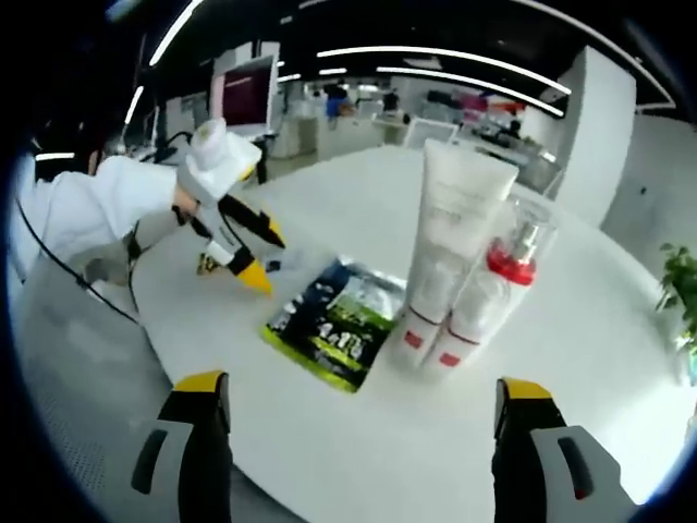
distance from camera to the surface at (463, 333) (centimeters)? around 14.0 centimeters
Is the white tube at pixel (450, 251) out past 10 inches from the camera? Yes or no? no
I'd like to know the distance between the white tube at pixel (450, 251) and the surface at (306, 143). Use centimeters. around 356.6 centimeters
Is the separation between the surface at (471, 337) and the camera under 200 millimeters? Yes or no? yes
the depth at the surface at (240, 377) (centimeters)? around 18.3 centimeters
